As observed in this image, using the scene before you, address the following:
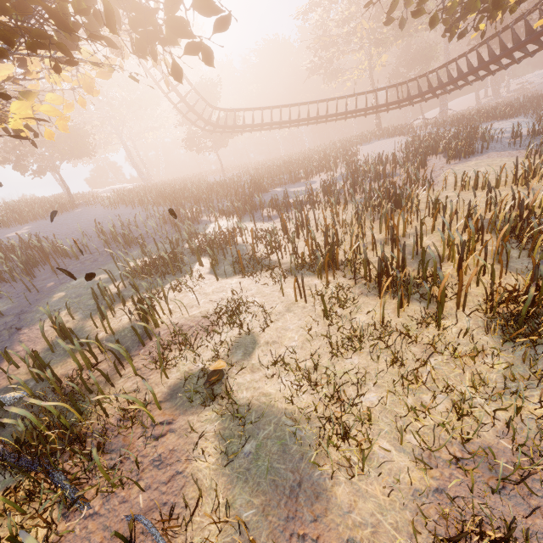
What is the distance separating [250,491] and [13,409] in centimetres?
420

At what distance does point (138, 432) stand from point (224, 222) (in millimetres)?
12174

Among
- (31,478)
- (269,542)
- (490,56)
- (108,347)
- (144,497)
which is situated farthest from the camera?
(490,56)

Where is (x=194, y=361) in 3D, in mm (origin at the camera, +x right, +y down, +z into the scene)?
(-1772, 2066, 6266)

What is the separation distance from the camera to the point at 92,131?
40.0 m

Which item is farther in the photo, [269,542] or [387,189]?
[387,189]

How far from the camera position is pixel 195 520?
3529mm

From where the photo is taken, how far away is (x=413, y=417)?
415 centimetres

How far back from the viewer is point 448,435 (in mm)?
3811

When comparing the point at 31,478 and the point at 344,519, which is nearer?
the point at 344,519

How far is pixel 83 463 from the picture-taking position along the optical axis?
407 cm

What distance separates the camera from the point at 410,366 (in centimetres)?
497

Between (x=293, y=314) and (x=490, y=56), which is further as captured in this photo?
(x=490, y=56)

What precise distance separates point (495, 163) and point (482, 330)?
1490 centimetres

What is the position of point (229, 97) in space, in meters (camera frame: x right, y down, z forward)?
(-12.24, -50.57, 79.12)

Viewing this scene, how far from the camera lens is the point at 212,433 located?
459cm

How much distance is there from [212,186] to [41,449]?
2230 centimetres

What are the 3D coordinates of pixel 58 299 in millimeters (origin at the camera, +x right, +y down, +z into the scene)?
(-8042, 1043, 10273)

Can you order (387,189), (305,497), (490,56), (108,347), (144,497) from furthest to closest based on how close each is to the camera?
(490,56) > (387,189) > (108,347) > (144,497) > (305,497)

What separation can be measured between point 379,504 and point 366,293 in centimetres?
473

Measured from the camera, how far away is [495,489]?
3105 mm

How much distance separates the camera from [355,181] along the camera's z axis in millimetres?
15484

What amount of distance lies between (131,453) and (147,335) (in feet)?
10.7
